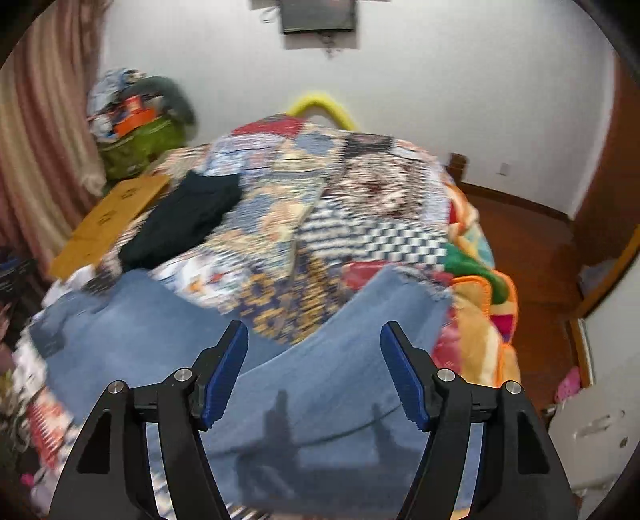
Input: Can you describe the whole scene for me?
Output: A two-fingered black gripper with blue pads is held over a bed with a colorful patchwork cover. Blue denim pants are spread across the front of the bed, with a black cloth and a flat yellowish-brown item further back on the left. Behind the bed are a pale wall, a striped curtain and a reddish-brown floor.
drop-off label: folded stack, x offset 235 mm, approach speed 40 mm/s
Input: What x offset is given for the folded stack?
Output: 235 mm
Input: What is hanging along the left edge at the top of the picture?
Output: It is a striped curtain in reddish and beige tones.
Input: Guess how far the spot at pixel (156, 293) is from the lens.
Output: About 0.274 m.
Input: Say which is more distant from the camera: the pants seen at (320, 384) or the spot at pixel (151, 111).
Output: The farther one is the spot at pixel (151, 111).
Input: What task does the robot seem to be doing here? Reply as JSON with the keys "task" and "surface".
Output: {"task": "handling or folding clothing", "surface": "bed"}
